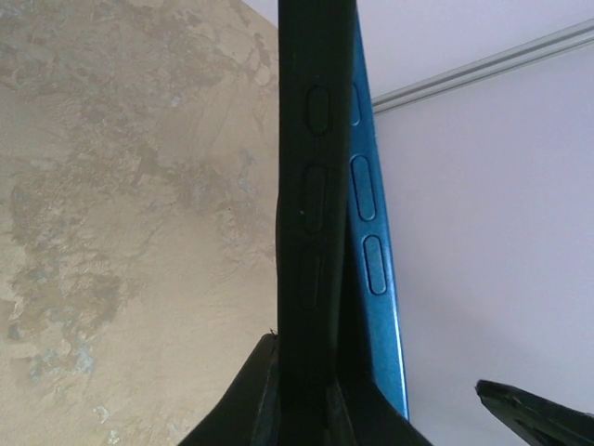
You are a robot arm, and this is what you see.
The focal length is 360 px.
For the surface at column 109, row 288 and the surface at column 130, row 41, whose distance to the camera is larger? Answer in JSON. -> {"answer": "surface at column 130, row 41"}
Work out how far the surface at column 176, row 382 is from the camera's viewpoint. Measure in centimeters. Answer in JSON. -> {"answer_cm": 33.4}
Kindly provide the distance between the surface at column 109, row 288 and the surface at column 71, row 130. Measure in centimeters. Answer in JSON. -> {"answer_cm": 13.1}
